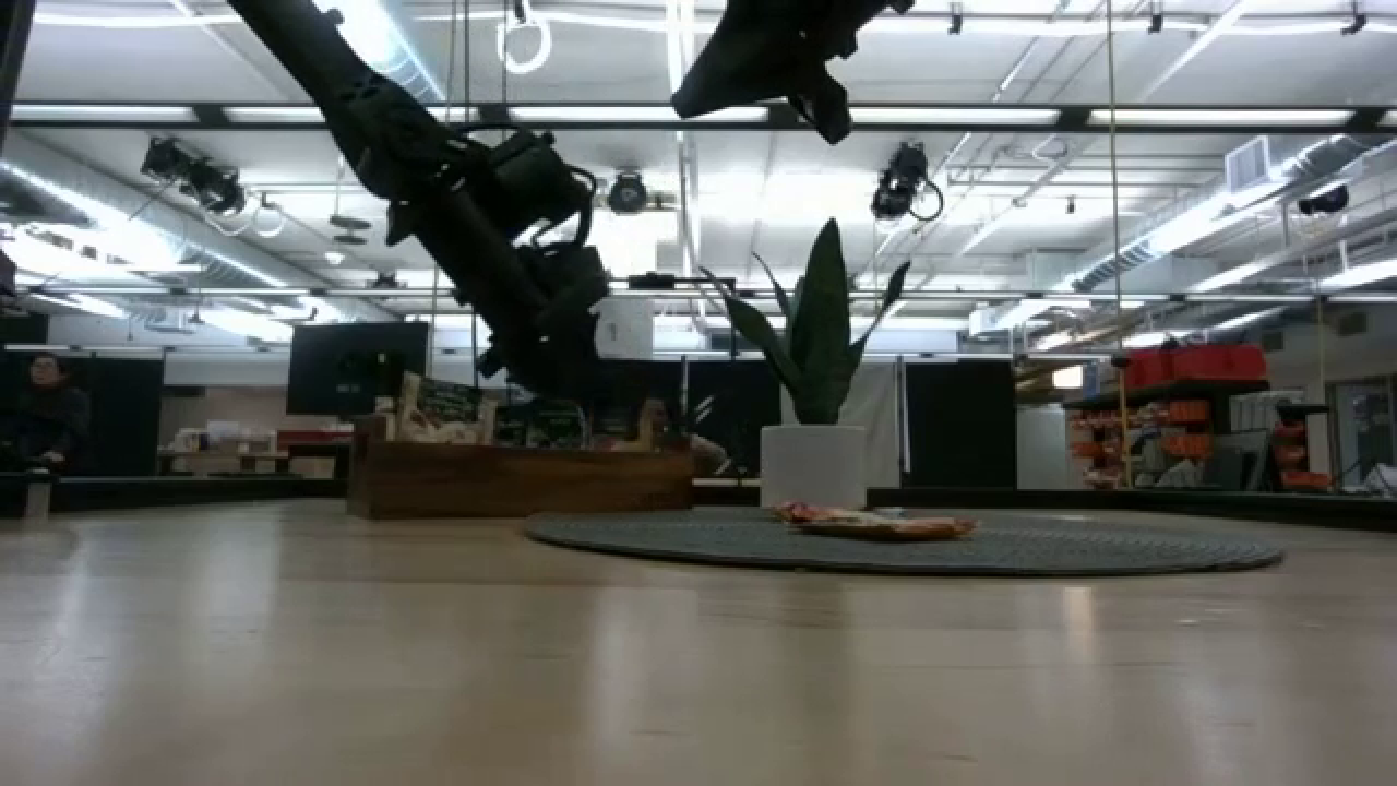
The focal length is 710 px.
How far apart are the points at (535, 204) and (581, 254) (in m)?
0.054
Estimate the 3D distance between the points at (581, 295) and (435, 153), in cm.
15.2
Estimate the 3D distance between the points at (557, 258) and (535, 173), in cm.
7.0
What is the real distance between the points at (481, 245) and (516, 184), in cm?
6.1
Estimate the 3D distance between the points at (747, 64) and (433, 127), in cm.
25.8
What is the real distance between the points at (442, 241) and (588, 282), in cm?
12.2
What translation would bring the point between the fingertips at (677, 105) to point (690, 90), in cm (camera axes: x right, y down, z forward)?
0.8, -0.5, -0.9
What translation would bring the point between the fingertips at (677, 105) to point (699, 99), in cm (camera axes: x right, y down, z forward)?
1.3, -0.1, -0.7
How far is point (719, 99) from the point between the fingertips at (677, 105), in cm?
2.5
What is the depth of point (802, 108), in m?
0.494
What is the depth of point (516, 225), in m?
0.594
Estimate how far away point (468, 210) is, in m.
0.543
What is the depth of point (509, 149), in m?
0.584
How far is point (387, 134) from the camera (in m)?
0.503
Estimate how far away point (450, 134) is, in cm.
52.9
